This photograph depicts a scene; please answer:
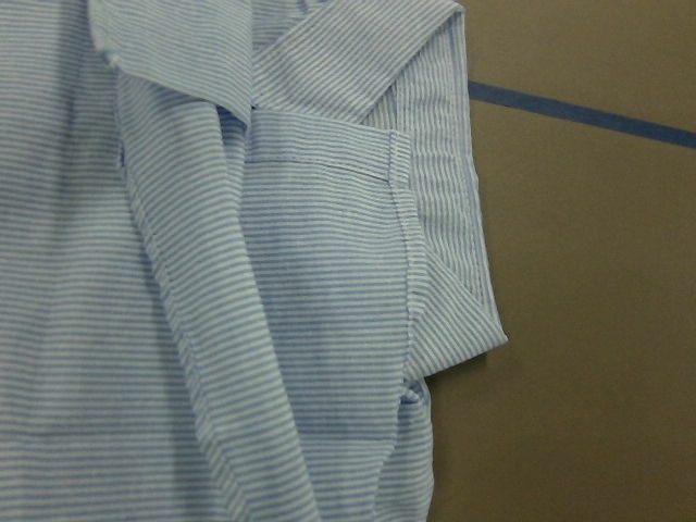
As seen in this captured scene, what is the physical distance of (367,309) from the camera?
0.626 ft

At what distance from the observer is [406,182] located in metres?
0.212

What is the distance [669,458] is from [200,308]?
0.666 feet

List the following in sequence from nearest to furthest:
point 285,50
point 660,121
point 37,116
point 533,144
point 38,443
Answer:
point 38,443
point 37,116
point 285,50
point 533,144
point 660,121

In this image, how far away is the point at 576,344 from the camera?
218 millimetres

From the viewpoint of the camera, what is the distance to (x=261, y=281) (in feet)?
0.614

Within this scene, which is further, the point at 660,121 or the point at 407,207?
the point at 660,121

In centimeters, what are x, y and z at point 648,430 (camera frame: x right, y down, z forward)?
(12.8, 7.3, 21.4)

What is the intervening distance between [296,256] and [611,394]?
0.147 m

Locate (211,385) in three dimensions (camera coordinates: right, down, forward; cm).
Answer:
(-4.5, 4.2, 16.6)

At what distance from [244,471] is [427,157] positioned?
14.5cm

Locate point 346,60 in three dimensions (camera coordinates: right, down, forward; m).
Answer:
(-0.001, -0.087, 0.220)

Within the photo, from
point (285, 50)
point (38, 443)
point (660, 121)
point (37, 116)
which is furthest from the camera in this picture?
point (660, 121)

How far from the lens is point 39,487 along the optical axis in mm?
155

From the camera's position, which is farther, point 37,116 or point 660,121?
point 660,121

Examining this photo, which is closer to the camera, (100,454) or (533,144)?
(100,454)

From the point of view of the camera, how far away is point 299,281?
18.8 centimetres

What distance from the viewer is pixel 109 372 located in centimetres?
16.7

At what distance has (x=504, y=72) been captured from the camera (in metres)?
0.249

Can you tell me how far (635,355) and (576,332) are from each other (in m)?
0.030

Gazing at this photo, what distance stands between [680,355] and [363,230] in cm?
15.8

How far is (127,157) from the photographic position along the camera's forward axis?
18.5 cm
